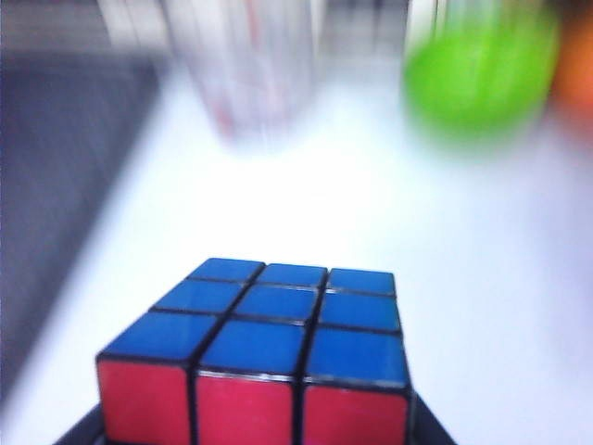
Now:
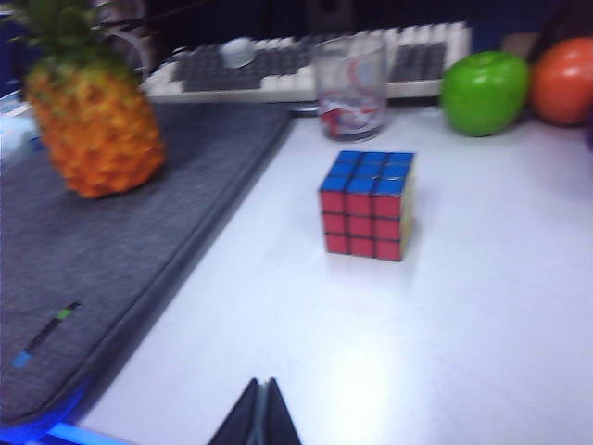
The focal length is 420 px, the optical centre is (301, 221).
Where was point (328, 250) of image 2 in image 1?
out of view
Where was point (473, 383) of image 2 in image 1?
out of view
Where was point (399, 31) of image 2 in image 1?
out of view
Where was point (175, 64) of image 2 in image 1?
out of view
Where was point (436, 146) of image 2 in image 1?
[393, 157]
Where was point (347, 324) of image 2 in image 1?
out of view
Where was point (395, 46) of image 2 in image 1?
out of view
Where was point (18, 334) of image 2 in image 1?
out of view
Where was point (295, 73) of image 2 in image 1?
out of view
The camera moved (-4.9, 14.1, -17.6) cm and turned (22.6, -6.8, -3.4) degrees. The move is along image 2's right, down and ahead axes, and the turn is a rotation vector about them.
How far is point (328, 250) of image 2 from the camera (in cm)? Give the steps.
Same point in image 1: out of view, so can't triangulate
Depth ≈ 31.7 cm
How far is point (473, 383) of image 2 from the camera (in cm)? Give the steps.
Same point in image 1: out of view, so can't triangulate
Depth ≈ 22.0 cm
